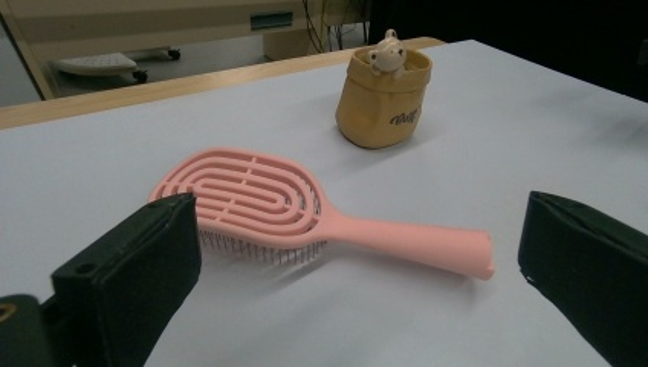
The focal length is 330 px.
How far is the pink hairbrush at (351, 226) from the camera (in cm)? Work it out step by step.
Real size ≈ 21.5 cm
Opposite edges: (160, 182), (490, 259)
Size in pixels = √((490 − 160)² + (259 − 182)²) = 339 px
Depth = focal length × real size / size in pixels = 330 × 21.5 / 339 = 20.9 cm
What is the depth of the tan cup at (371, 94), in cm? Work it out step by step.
Real size ≈ 7.5 cm
Opposite edges: (344, 87), (421, 107)
Size in pixels = √((421 − 344)² + (107 − 87)²) = 80 px
Depth = focal length × real size / size in pixels = 330 × 7.5 / 80 = 30.9 cm
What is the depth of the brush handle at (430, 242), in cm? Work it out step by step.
Real size ≈ 9.6 cm
Opposite edges: (334, 220), (490, 256)
Size in pixels = √((490 − 334)² + (256 − 220)²) = 160 px
Depth = focal length × real size / size in pixels = 330 × 9.6 / 160 = 19.8 cm
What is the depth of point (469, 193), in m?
0.287
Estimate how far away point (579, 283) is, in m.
0.071
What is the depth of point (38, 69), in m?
1.100
